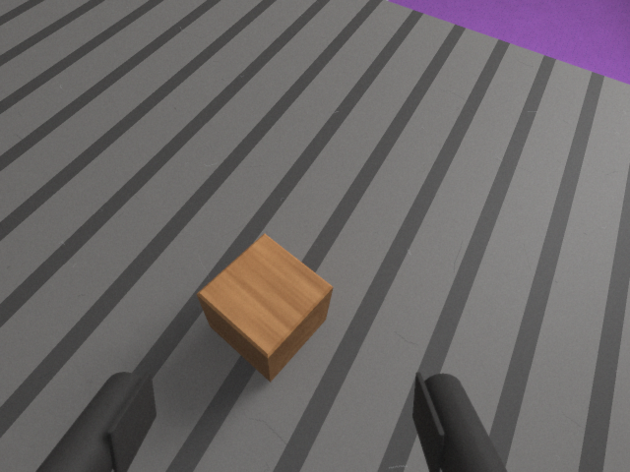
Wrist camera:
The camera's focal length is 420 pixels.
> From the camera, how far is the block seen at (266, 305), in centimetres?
Approximately 17.0 centimetres.
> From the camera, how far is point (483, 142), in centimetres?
Approximately 28.5 centimetres.
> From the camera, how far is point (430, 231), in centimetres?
Approximately 24.3 centimetres.
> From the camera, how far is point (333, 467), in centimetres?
Approximately 17.6 centimetres.
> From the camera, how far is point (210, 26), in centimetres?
Approximately 33.5 centimetres.
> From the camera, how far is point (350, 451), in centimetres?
Approximately 18.0 centimetres.
